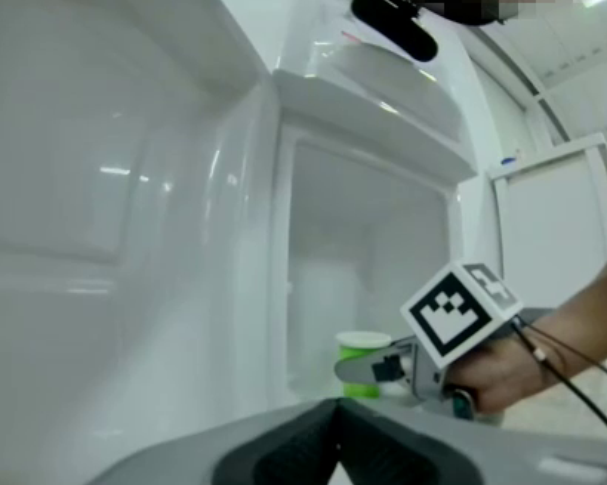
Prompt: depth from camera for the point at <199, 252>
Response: Approximately 5.2 in

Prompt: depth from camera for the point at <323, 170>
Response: Approximately 11.0 in

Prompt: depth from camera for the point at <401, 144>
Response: Approximately 10.3 in

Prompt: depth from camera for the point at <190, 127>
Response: Approximately 5.6 in

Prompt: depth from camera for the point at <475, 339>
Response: Approximately 4.8 in

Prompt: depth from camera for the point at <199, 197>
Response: Approximately 5.5 in

